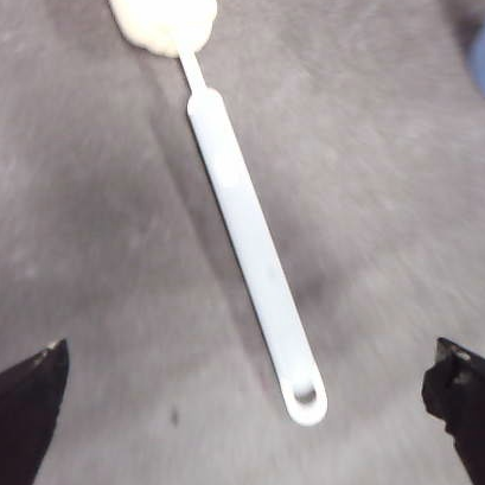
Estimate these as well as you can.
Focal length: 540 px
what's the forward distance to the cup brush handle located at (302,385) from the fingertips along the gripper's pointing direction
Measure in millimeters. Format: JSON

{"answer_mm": 101}

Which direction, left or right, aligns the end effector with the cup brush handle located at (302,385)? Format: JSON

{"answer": "right"}

